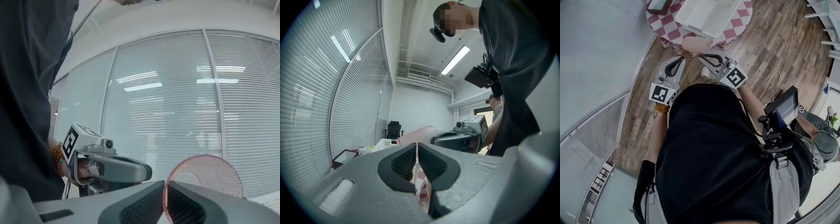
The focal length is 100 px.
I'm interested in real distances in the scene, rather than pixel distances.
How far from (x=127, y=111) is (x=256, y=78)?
1223mm

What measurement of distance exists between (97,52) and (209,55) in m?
1.504

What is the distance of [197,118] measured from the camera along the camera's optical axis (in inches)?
27.11

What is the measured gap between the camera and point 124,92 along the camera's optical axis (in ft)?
3.527

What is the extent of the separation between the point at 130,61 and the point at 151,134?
87.4cm

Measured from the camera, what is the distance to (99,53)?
150.9 cm

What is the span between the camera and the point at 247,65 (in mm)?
594

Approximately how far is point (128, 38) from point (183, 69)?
0.943 meters

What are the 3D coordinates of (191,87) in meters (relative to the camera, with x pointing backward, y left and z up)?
(-0.779, -0.411, 0.214)

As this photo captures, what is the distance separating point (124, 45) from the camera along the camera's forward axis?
133.5 centimetres

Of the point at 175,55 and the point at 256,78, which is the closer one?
the point at 256,78

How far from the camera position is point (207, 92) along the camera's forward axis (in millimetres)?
705

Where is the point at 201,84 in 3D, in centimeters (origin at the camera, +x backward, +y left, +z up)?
(-74.9, -48.5, 24.8)

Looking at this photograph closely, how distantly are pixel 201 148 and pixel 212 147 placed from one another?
0.082m

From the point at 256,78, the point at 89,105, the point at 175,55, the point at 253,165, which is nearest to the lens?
the point at 253,165

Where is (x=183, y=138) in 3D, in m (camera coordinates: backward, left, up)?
(-0.695, -0.317, -0.191)

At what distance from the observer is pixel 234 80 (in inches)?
24.46

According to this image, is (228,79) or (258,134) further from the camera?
(228,79)

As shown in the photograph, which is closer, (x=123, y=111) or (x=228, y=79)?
(x=228, y=79)

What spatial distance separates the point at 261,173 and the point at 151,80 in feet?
4.040

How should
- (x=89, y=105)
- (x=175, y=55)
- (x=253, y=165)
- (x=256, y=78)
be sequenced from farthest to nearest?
(x=89, y=105)
(x=175, y=55)
(x=256, y=78)
(x=253, y=165)

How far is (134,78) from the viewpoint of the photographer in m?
1.073

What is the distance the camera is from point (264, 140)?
1.254 ft
